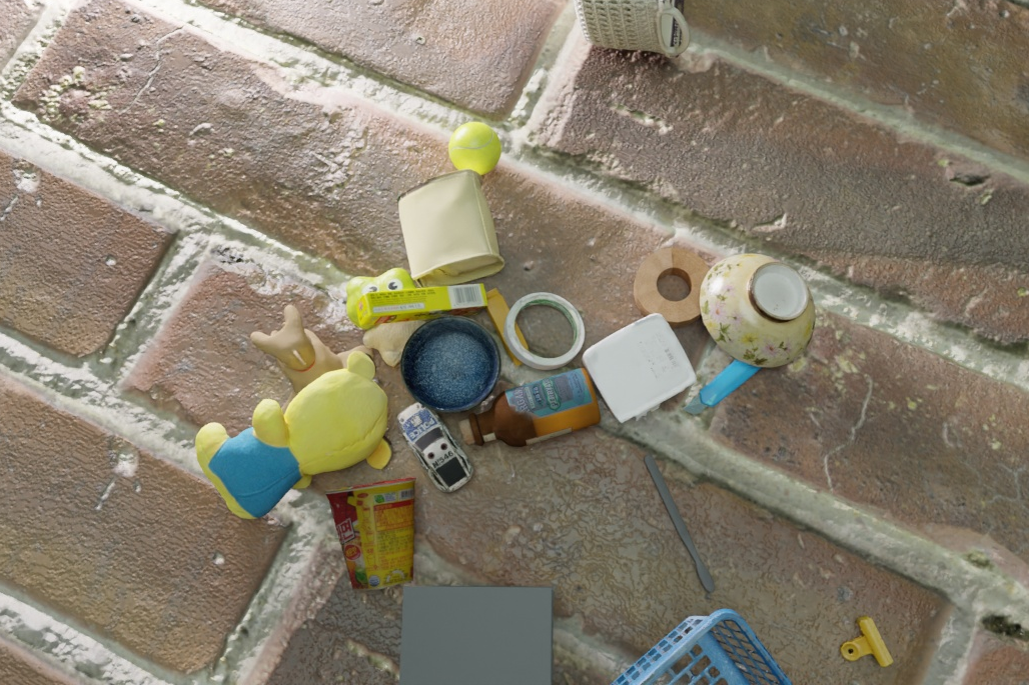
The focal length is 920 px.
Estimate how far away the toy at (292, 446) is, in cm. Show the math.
Edges: (208, 479), (385, 392)
Physical size ≈ 21.7 cm
Size in pixels = √((385 - 208)² + (479 - 392)²) = 197 px
Distance from the camera = focal length · physical size / size in pixels = 920 · 21.7 / 197 = 101.3 cm
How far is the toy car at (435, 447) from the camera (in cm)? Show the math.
Edges: (408, 406), (462, 487)
Physical size ≈ 11.1 cm
Size in pixels = √((462 - 408)² + (487 - 406)²) = 97 px
Distance from the camera = focal length · physical size / size in pixels = 920 · 11.1 / 97 = 105.3 cm
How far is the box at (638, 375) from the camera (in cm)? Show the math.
Edges: (597, 390), (680, 342)
Physical size ≈ 11.2 cm
Size in pixels = √((680 - 597)² + (390 - 342)²) = 96 px
Distance from the camera = focal length · physical size / size in pixels = 920 · 11.2 / 96 = 107.3 cm
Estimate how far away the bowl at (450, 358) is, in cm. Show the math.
Edges: (399, 363), (500, 363)
Physical size ≈ 11.7 cm
Size in pixels = 500 - 399 = 101 px
Distance from the camera = focal length · physical size / size in pixels = 920 · 11.7 / 101 = 106.6 cm
